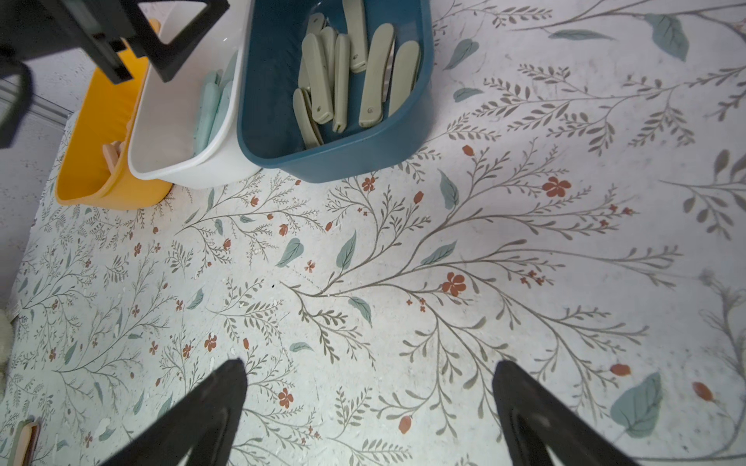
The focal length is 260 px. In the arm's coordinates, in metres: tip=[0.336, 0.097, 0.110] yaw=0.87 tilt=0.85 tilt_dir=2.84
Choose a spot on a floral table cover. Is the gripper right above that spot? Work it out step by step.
Floral table cover: at (548, 245)
Where the gripper would land: (430, 348)
Error right in the image ≈ 0.082 m
Error up in the image ≈ 0.063 m
Image right, in the arm's axes = (cos(yaw), sin(yaw)) = (cos(0.87), sin(0.87)) = (0.645, 0.764)
Image up, in the arm's axes = (-sin(yaw), cos(yaw)) = (-0.764, 0.645)
Move = error right × image right + error up × image up = 0.082 × (0.645, 0.764) + 0.063 × (-0.764, 0.645) = (0.005, 0.103) m
New position = tip + move = (0.336, 0.097) + (0.005, 0.103) = (0.341, 0.200) m
Length of the move = √(0.005² + 0.103²) = 0.103 m
Lined up (within 0.02 m)? 0.103 ≥ 0.02, so no
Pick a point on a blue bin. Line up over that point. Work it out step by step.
Blue bin: at (361, 151)
Where the gripper would land: (430, 348)
Error right in the image ≈ -0.029 m
Error up in the image ≈ 0.124 m
Image right, in the arm's axes = (cos(yaw), sin(yaw)) = (cos(0.87), sin(0.87)) = (0.645, 0.764)
Image up, in the arm's axes = (-sin(yaw), cos(yaw)) = (-0.764, 0.645)
Move = error right × image right + error up × image up = -0.029 × (0.645, 0.764) + 0.124 × (-0.764, 0.645) = (-0.113, 0.058) m
New position = tip + move = (0.336, 0.097) + (-0.113, 0.058) = (0.223, 0.155) m
Length of the move = √((-0.113)² + 0.058²) = 0.127 m
Already lined up (within 0.02 m)? 0.127 ≥ 0.02, so no
